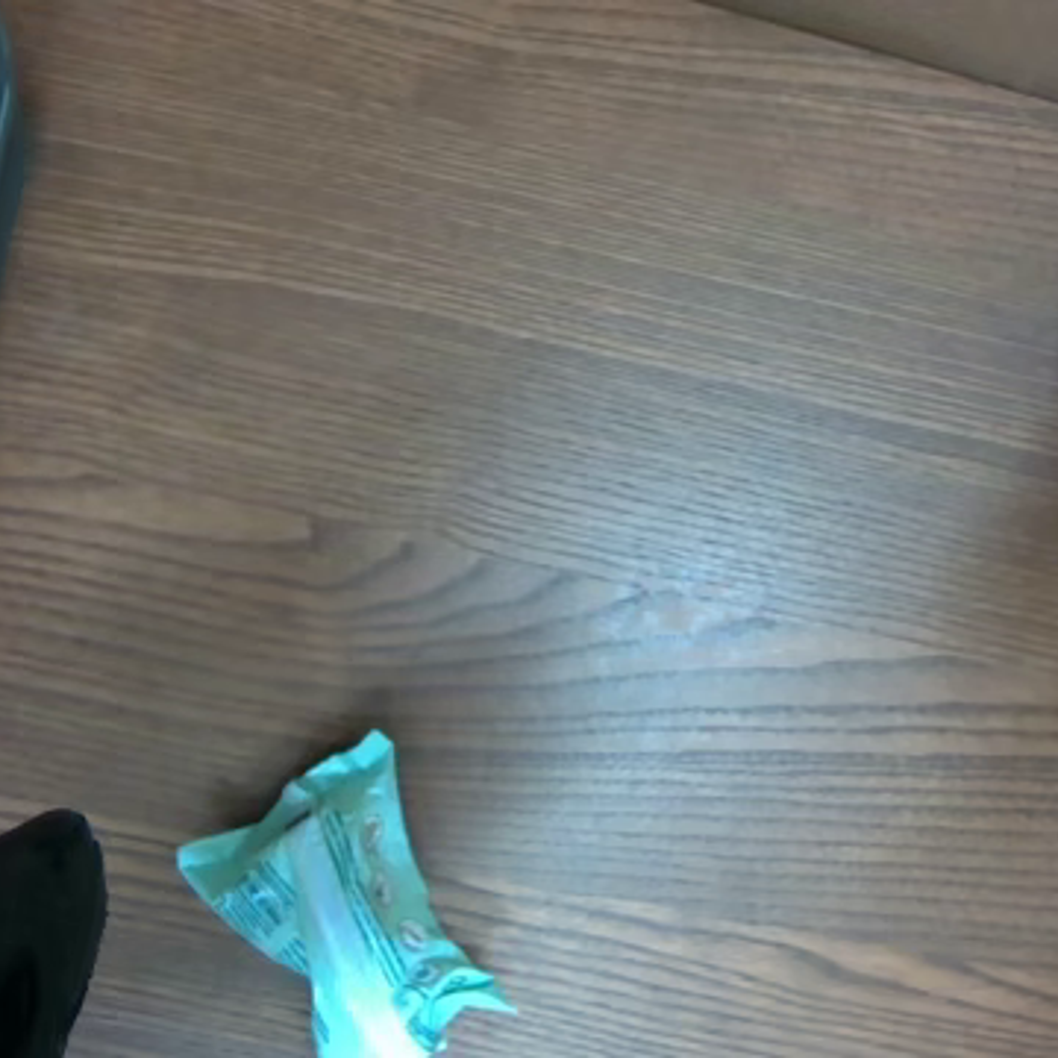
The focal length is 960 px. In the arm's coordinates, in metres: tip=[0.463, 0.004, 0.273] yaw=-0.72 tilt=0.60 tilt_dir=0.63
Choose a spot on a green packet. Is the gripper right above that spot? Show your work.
Green packet: pixel (310, 880)
Where the gripper would land: (481, 709)
Gap right in the picture ~ -0.057 m
Gap up in the picture ~ -0.054 m
Picture right, in the arm's axes = (cos(yaw), sin(yaw)) = (cos(-0.72), sin(-0.72)) = (0.752, -0.659)
Picture up, in the arm's axes = (-sin(yaw), cos(yaw)) = (0.659, 0.752)
Move = gap right * picture right + gap up * picture up = -0.057 * (0.752, -0.659) + (-0.054) * (0.659, 0.752) = (-0.078, -0.003) m
New position = tip + move = (0.463, 0.004) + (-0.078, -0.003) = (0.385, 0.001) m
Distance to move = sqrt((-0.078)**2 + (-0.003)**2) = 0.078 m
Lined up (within 0.02 m)? 0.078 >= 0.02, so no
